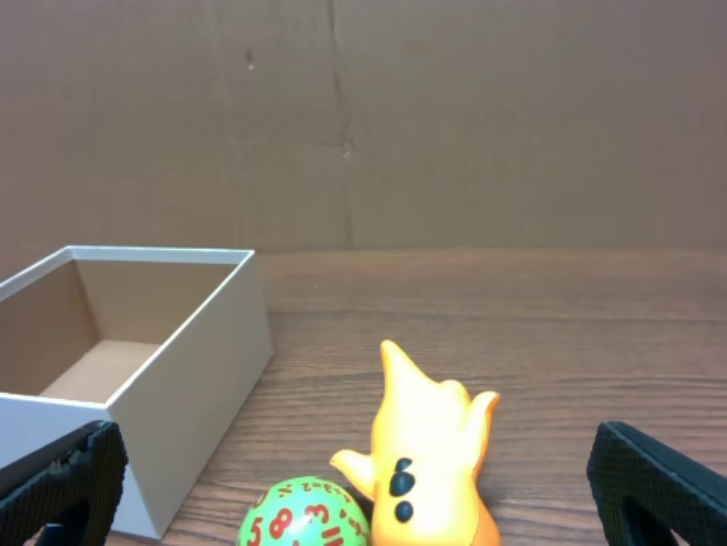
### If a robot asked for the item further left, in the camera's view, chose wrongly, which did it take, the green numbered ball or the yellow toy?
the yellow toy

### Which side of the yellow toy, left or right in the image, would need padding to protect it from a sideways knock against the green numbered ball?
left

